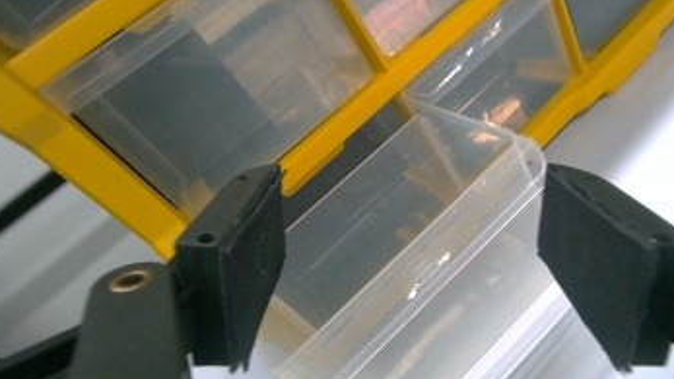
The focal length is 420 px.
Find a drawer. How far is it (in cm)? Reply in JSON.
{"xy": [216, 82], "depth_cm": 18.4}
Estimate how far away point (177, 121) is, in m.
0.180
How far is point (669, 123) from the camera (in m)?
0.250
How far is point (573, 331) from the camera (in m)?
0.195
